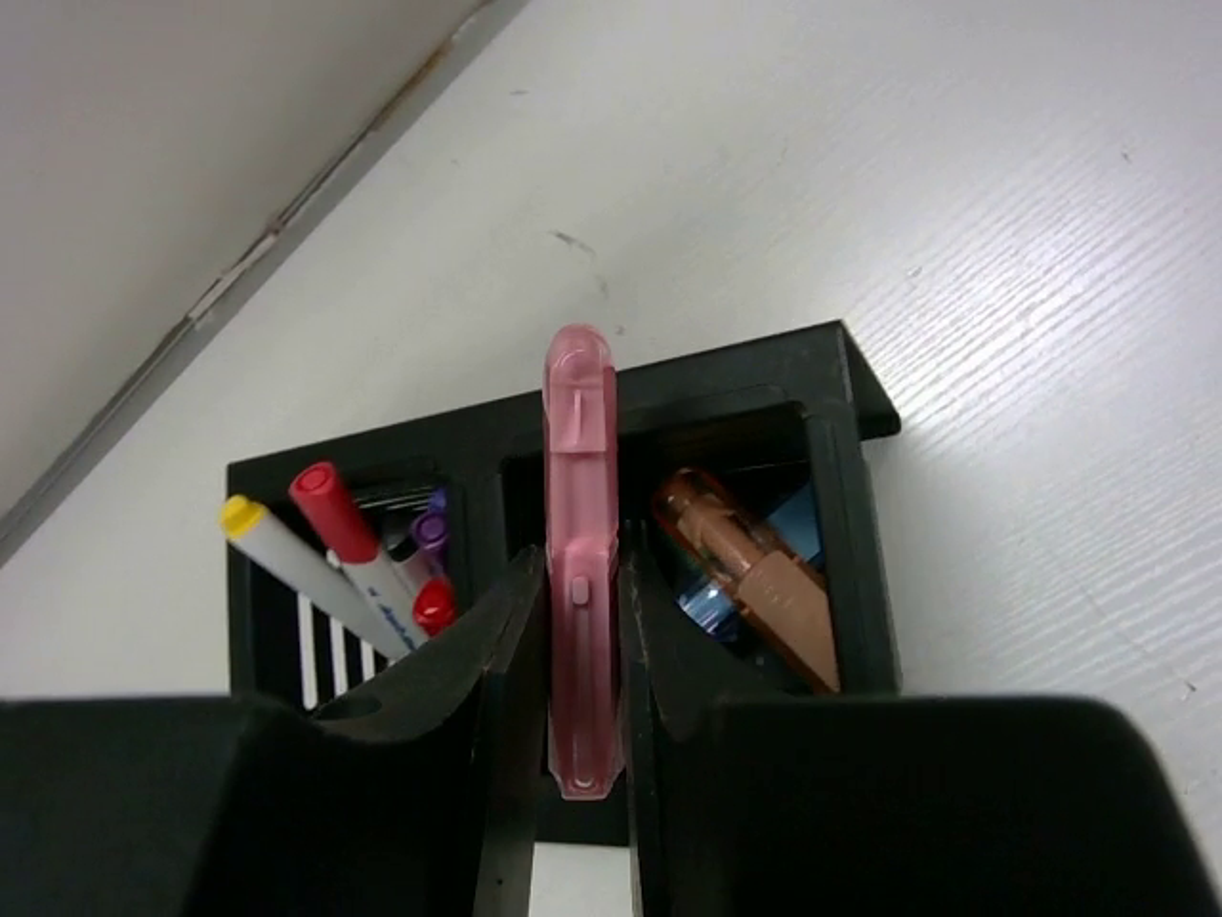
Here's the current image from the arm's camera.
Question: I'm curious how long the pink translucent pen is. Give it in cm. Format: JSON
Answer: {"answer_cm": 8.4}

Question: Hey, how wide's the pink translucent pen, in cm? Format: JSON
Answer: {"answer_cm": 1.2}

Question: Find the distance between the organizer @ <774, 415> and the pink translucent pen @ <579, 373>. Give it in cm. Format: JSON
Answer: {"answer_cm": 5.1}

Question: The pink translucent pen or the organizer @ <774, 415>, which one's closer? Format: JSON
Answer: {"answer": "pink translucent pen"}

